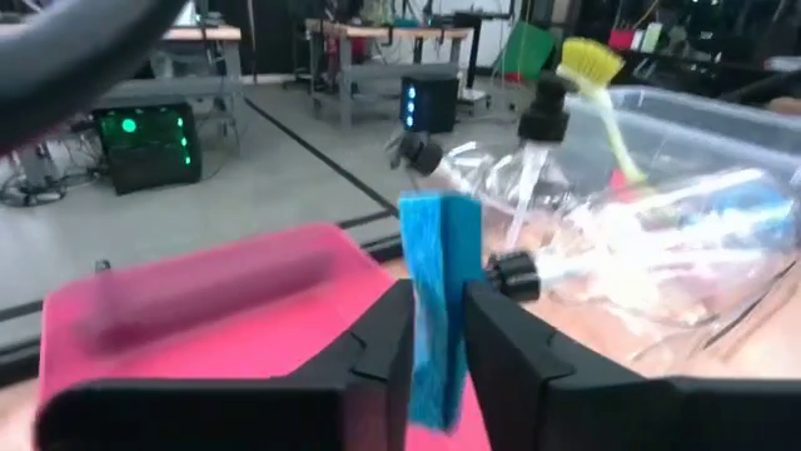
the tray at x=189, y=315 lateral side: left
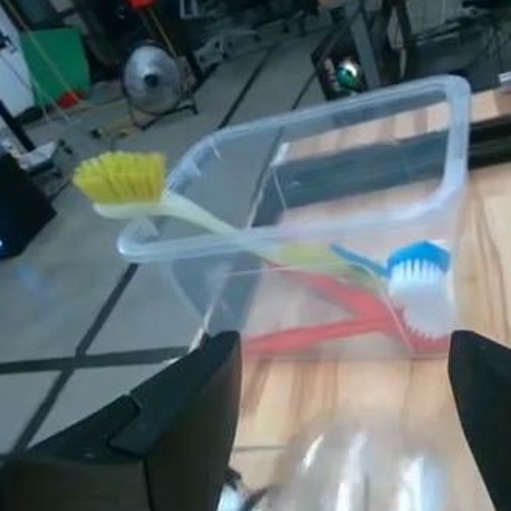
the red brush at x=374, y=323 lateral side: right
